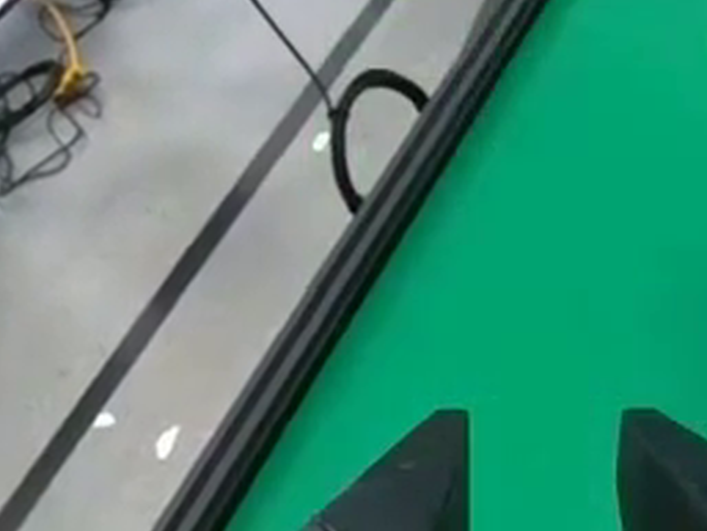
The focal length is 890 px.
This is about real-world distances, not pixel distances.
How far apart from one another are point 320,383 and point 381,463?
1.099 ft

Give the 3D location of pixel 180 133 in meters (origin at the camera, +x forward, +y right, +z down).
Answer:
(2.183, -0.400, -0.308)

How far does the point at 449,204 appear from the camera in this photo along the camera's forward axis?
1.485 ft

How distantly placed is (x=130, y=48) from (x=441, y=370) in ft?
7.586

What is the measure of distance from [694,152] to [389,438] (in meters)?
0.193

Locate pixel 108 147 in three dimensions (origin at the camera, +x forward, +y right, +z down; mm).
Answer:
(2286, -590, -286)

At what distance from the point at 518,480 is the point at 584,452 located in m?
0.028

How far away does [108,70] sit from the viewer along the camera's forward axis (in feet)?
8.224

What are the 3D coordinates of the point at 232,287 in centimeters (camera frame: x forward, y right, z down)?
(179.0, -23.1, 4.5)

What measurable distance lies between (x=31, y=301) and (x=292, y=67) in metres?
0.787

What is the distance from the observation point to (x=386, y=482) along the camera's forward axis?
0.081 meters

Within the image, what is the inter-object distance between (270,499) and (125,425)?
1374 mm

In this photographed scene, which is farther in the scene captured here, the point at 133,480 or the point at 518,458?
the point at 133,480

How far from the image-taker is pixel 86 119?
2410mm

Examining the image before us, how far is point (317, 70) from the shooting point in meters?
2.074

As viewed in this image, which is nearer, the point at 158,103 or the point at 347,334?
the point at 347,334

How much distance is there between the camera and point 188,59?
7.781ft

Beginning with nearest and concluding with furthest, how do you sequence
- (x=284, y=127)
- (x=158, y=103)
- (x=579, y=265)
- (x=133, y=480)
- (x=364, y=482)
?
1. (x=364, y=482)
2. (x=579, y=265)
3. (x=133, y=480)
4. (x=284, y=127)
5. (x=158, y=103)

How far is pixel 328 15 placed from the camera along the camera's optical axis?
219.0 centimetres

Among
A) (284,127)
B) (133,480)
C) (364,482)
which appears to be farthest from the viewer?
(284,127)

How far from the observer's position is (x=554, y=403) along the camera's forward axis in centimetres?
35.9

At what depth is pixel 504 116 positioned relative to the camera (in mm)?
473

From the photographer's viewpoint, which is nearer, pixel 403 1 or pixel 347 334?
pixel 347 334
